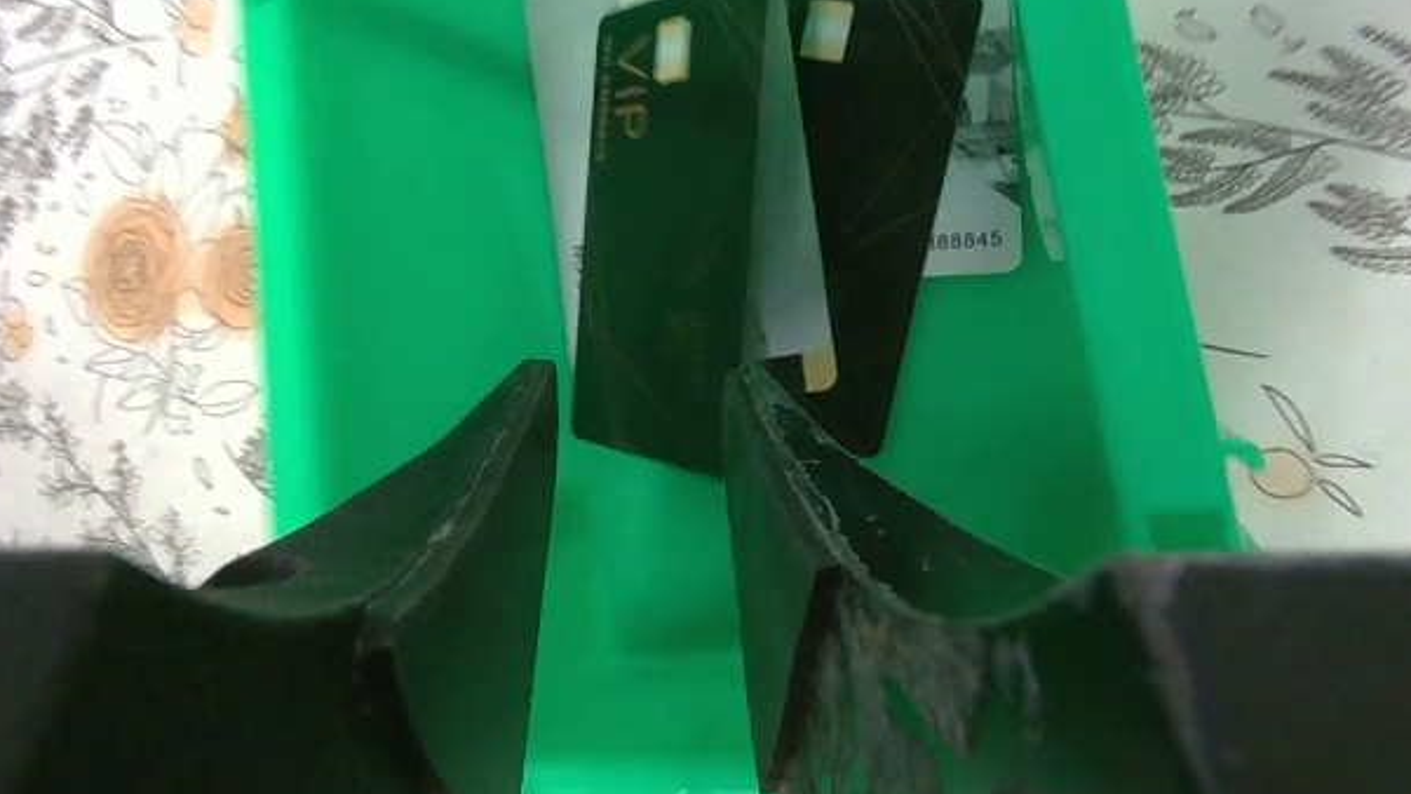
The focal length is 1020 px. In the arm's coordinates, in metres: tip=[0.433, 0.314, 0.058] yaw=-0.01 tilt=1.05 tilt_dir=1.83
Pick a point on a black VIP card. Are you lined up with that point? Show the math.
Black VIP card: at (672, 252)
Spot straight below the gripper: (757, 384)
Gap right in the picture ≈ -0.009 m
Gap up in the picture ≈ 0.024 m
Picture right, in the arm's axes = (cos(yaw), sin(yaw)) = (cos(-0.01), sin(-0.01)) = (1.000, -0.010)
Picture up, in the arm's axes = (-sin(yaw), cos(yaw)) = (0.010, 1.000)
Move = gap right × picture right + gap up × picture up = -0.009 × (1.000, -0.010) + 0.024 × (0.010, 1.000) = (-0.009, 0.024) m
Target = tip + move = (0.433, 0.314) + (-0.009, 0.024) = (0.424, 0.338) m
Distance to move = √((-0.009)² + 0.024²) = 0.026 m
Lined up (within 0.02 m)? 0.026 ≥ 0.02, so no
